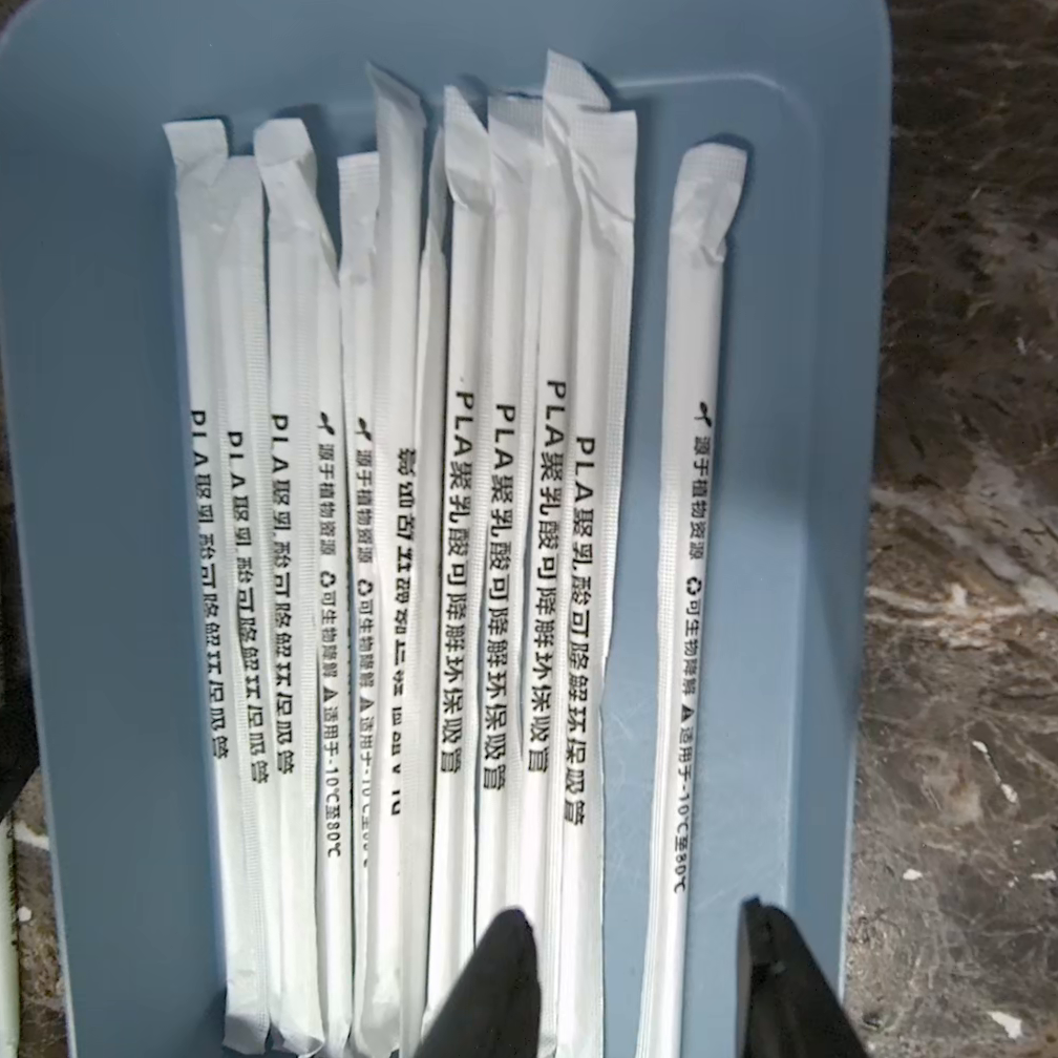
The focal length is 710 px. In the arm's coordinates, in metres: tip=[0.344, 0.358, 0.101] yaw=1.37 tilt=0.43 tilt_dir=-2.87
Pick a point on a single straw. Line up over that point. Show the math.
Single straw: pixel (695, 540)
Going straight down, the gripper lands at: (700, 727)
Error right in the picture ~ -0.002 m
Error up in the picture ~ 0.043 m
Picture right, in the arm's axes = (cos(yaw), sin(yaw)) = (cos(1.37), sin(1.37)) = (0.199, 0.980)
Picture up, in the arm's axes = (-sin(yaw), cos(yaw)) = (-0.980, 0.199)
Move = error right * picture right + error up * picture up = -0.002 * (0.199, 0.980) + 0.043 * (-0.980, 0.199) = (-0.043, 0.007) m
Goal = tip + move = (0.344, 0.358) + (-0.043, 0.007) = (0.301, 0.365) m
Length of the move = sqrt((-0.043)**2 + 0.007**2) = 0.044 m
Lined up to begin with (within 0.02 m)? 0.044 >= 0.02, so no
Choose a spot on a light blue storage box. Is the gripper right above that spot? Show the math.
Light blue storage box: pixel (89, 430)
Going straight down, the gripper lands at: (700, 727)
Error right in the picture ~ -0.146 m
Error up in the picture ~ 0.065 m
Picture right, in the arm's axes = (cos(yaw), sin(yaw)) = (cos(1.37), sin(1.37)) = (0.199, 0.980)
Picture up, in the arm's axes = (-sin(yaw), cos(yaw)) = (-0.980, 0.199)
Move = error right * picture right + error up * picture up = -0.146 * (0.199, 0.980) + 0.065 * (-0.980, 0.199) = (-0.093, -0.130) m
Goal = tip + move = (0.344, 0.358) + (-0.093, -0.130) = (0.251, 0.228) m
Length of the move = sqrt((-0.093)**2 + (-0.130)**2) = 0.160 m
Lined up (within 0.02 m)? 0.160 >= 0.02, so no
